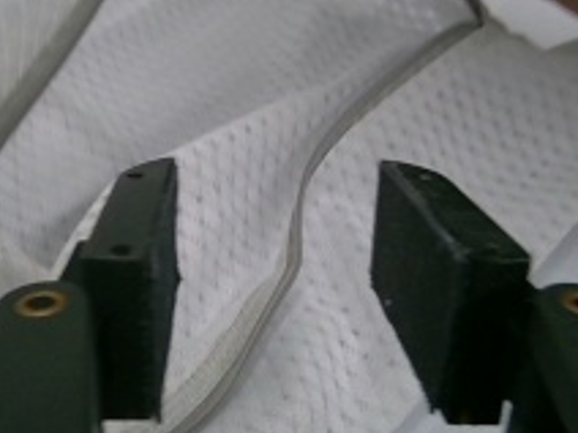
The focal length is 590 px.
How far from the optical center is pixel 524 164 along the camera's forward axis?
0.697 ft

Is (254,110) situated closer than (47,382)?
No

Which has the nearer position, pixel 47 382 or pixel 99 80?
pixel 47 382

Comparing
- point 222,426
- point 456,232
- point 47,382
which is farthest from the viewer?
point 222,426

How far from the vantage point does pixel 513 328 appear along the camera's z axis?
7.9 cm

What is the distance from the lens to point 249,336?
6.43 inches

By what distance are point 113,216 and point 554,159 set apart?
0.177 meters

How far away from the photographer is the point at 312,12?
259 mm

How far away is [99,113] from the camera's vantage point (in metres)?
0.196

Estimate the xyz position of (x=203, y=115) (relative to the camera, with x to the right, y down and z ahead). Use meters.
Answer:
(-0.031, -0.036, 0.209)

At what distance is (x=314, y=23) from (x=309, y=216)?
0.341 feet

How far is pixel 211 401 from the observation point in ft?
0.495

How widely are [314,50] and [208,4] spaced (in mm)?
51

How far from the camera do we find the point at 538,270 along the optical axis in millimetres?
208

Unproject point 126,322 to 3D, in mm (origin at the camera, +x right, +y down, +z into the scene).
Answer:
(-19, 13, 69)

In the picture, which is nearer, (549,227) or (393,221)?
(393,221)

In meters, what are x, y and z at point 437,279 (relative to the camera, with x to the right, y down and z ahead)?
(0.020, 0.009, 0.085)

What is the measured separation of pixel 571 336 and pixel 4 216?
0.486 feet

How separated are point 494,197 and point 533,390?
0.144 metres

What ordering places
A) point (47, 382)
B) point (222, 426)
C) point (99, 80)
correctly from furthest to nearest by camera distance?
1. point (99, 80)
2. point (222, 426)
3. point (47, 382)

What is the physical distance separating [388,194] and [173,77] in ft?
0.450

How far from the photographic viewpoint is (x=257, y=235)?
0.182m

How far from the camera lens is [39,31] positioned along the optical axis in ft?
0.364
